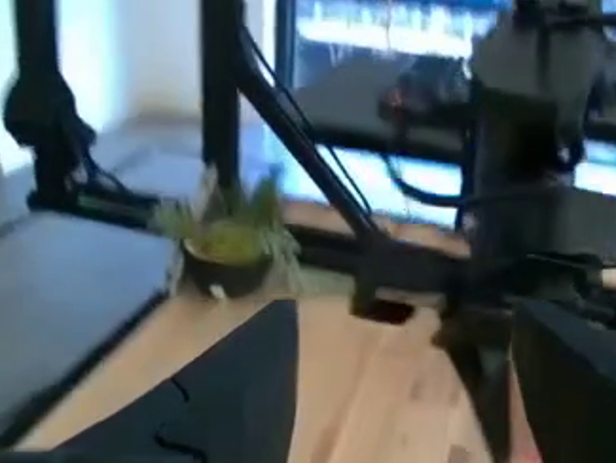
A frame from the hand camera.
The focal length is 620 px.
> Estimate depth: the surface at [370, 118]. Give it in mm. Spell it out.
one thousand eighty-four millimetres
> How far from the camera would you say the surface at [122, 213] is? Give it in mm. Spell it out.
eight hundred seventeen millimetres
> Which has more distance from the camera: the surface at [516, 221] or the surface at [215, 38]?
the surface at [215, 38]
> I want to know how far the surface at [198, 336] is from the camera. Give it in mm. Spell it out.
six hundred fourteen millimetres
